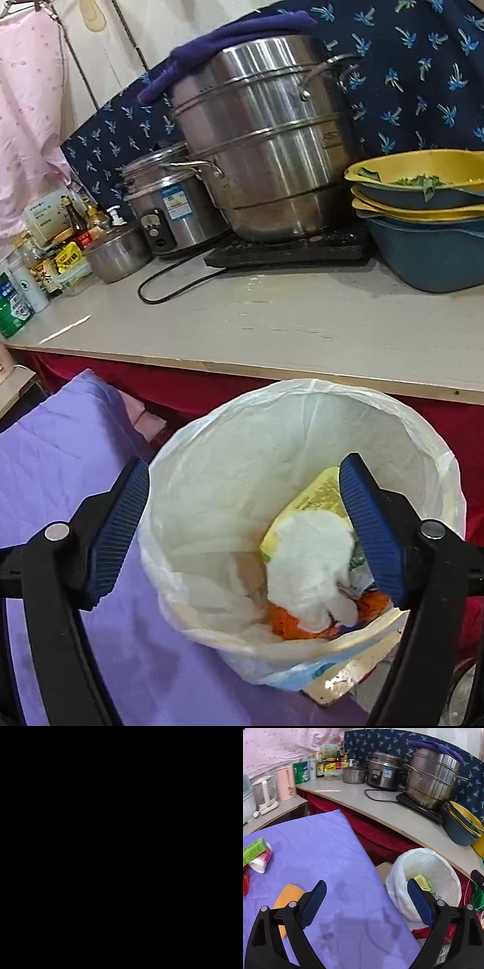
[request] whether the surface at (411, 819) is farther from the viewer than the purple cloth at (321, 846)
[reply] yep
[request] Please report the distance between the lens and the white-lined bin at (427, 876). (Unit: centimeters) Just the number.
[reply] 40.4
[request] How big is the depth gap between the surface at (343, 854) and the surface at (329, 928) (centimeters)? Just the number.
[reply] 14.5
[request] Which lies at a shorter distance from the camera: the surface at (365, 860) or the surface at (368, 784)?
[reply] surface at (365, 860)
[request] I'd like the distance from the camera to the surface at (355, 842). (Unit: centimeters) Just the number.
[reply] 37.9
[request] Please tell me the depth of the surface at (414, 819) as seen from the camera. (Unit: centimeters) Just the number.
[reply] 47.4
[request] I'd like to know the distance between the white-lined bin at (427, 876) and the surface at (329, 928). (Unit: centimeters) Just the number.
[reply] 39.7
[request] dist the purple cloth at (321, 846) to the surface at (411, 819) (centimeters)? Just the number.
[reply] 38.9
